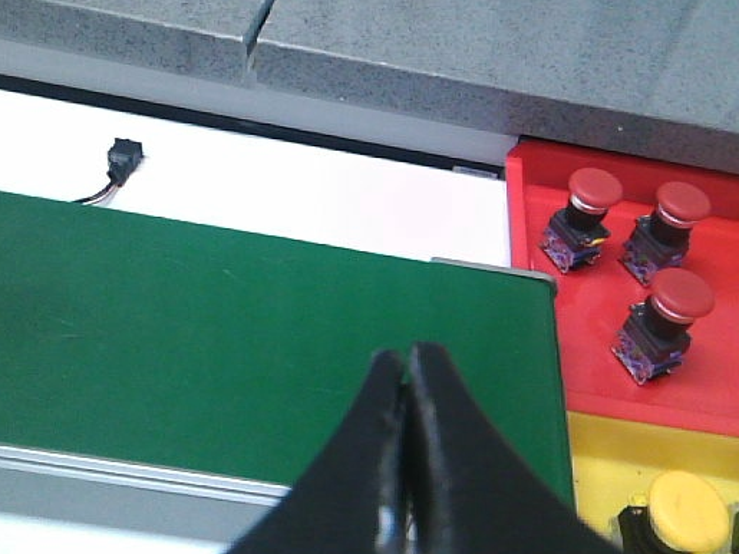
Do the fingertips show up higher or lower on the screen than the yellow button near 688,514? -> Higher
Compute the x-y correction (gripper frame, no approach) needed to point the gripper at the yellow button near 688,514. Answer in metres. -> right by 0.128 and down by 0.175
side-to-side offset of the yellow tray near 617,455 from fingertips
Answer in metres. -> right by 0.124
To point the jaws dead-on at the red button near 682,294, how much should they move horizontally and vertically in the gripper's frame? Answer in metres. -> right by 0.164 and down by 0.127
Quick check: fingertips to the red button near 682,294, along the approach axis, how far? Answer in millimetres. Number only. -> 286
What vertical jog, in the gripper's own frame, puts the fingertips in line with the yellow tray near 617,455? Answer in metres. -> down by 0.214
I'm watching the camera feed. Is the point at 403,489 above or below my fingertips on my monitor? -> Below
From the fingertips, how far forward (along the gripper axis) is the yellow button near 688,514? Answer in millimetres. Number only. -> 161
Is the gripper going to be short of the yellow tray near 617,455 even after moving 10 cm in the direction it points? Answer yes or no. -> Yes
